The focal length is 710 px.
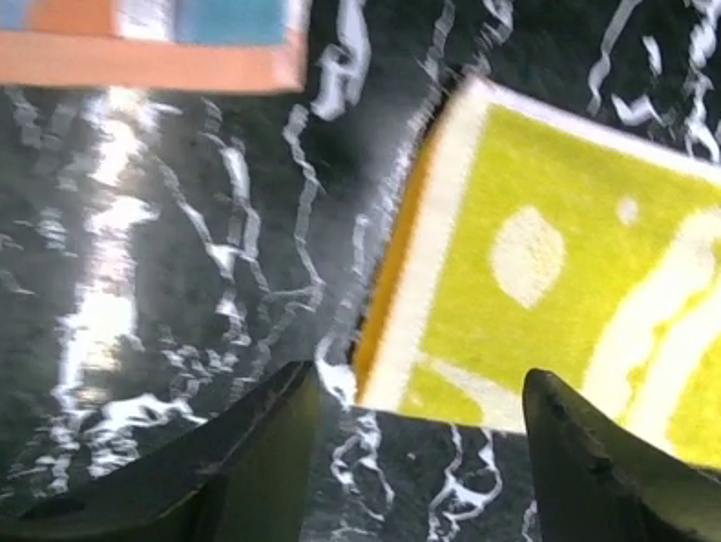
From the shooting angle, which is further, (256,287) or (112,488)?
(256,287)

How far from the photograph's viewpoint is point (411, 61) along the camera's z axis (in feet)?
0.803

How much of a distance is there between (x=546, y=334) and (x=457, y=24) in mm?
122

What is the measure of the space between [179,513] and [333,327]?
7.93 inches

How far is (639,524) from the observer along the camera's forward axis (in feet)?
0.230

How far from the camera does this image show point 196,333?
26.9cm

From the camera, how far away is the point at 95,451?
0.924ft

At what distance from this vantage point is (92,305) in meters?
0.262

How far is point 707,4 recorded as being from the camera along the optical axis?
247mm

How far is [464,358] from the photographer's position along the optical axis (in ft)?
0.919

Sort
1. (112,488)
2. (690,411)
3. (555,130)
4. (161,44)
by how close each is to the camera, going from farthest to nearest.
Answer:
1. (690,411)
2. (555,130)
3. (161,44)
4. (112,488)

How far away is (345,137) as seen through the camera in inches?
9.89

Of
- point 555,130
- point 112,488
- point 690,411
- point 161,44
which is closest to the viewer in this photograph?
point 112,488

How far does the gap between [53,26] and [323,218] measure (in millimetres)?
102

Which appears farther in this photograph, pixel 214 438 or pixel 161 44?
pixel 161 44

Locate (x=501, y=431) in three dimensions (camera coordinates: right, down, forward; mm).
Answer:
(60, 69, 297)

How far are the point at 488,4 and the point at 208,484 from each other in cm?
20.4

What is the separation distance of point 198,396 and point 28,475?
0.236 feet

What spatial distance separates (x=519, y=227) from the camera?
0.865 feet

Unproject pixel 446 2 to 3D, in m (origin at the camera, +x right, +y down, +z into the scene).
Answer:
(0.029, -0.090, 0.240)

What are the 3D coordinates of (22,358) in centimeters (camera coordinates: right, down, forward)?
(-12.1, 3.2, 26.7)

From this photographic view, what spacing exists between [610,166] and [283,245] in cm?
12.5
